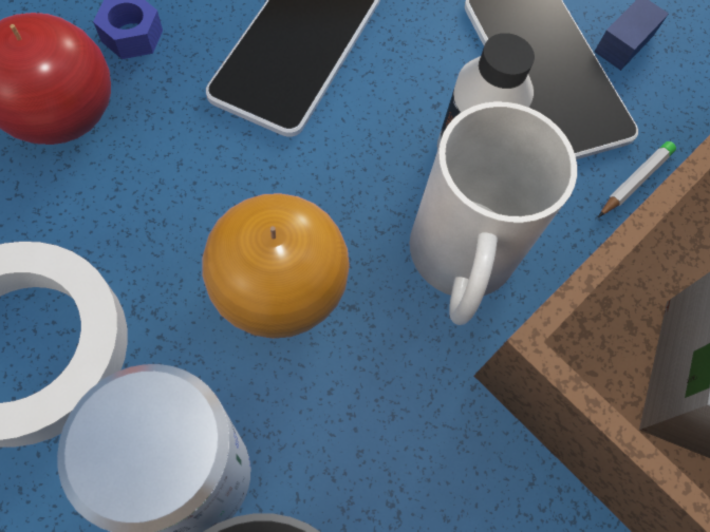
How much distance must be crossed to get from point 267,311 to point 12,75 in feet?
0.674

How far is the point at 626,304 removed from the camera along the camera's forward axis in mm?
431

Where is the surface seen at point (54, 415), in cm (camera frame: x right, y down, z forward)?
(-16.0, 8.0, 36.1)

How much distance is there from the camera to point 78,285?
1.280 feet

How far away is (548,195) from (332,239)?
0.126m

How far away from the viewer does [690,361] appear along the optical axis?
366mm

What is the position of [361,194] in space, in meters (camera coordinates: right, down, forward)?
(0.005, -0.049, 0.454)

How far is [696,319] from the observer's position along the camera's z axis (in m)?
0.379

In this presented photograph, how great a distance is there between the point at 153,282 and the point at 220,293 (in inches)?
3.16

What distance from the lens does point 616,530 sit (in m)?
0.378

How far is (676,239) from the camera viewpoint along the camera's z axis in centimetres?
45.3

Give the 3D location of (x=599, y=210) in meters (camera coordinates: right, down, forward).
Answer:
(0.171, -0.039, 0.461)

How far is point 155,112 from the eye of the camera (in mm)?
468

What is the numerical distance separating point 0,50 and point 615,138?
1.323 ft

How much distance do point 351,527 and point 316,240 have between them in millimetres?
160

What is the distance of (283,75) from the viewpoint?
1.569ft

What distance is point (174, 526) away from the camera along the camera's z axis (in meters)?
0.262
